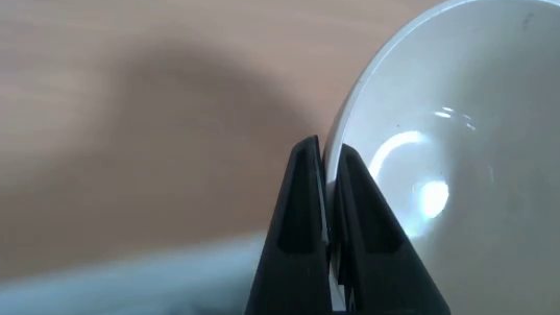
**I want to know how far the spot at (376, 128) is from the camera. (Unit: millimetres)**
Along the camera's viewing axis, the spot at (376, 128) is 156 millimetres out.

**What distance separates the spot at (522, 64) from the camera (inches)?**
Relative to the camera, the spot at (522, 64) sits at a depth of 5.6 inches.

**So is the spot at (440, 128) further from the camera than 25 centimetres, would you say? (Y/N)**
N

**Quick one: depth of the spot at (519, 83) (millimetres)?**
The spot at (519, 83) lies at roughly 149 millimetres from the camera.

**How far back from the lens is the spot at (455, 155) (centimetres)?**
Relative to the camera, the spot at (455, 155) sits at a depth of 17.0 centimetres.

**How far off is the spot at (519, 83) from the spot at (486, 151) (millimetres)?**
The distance from the spot at (486, 151) to the spot at (519, 83) is 36 millimetres.

